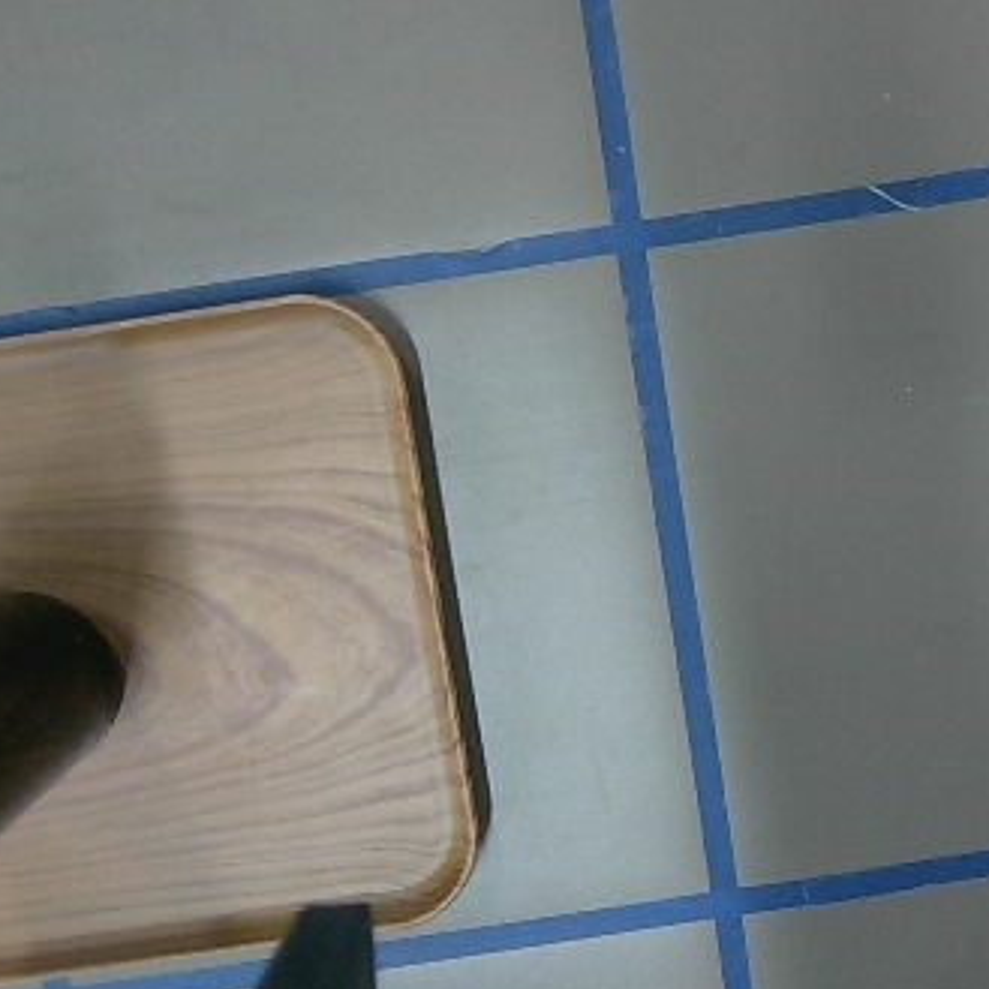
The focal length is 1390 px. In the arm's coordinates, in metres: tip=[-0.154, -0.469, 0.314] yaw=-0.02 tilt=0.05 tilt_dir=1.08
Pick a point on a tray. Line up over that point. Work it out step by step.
Tray: pixel (202, 476)
Spot straight below the gripper: (704, 535)
Offset right in the image: about -0.172 m
Offset up in the image: about 0.025 m
Image right, in the arm's axes = (cos(yaw), sin(yaw)) = (cos(-0.02), sin(-0.02)) = (1.000, -0.020)
Image up, in the arm's axes = (-sin(yaw), cos(yaw)) = (0.020, 1.000)
Move = offset right * image right + offset up * image up = -0.172 * (1.000, -0.020) + 0.025 * (0.020, 1.000) = (-0.171, 0.028) m
Goal = tip + move = (-0.154, -0.469) + (-0.171, 0.028) = (-0.325, -0.441) m
Distance to move = sqrt((-0.171)^2 + 0.028^2) = 0.173 m
Lined up before the move (within 0.02 m)? 0.173 >= 0.02, so no
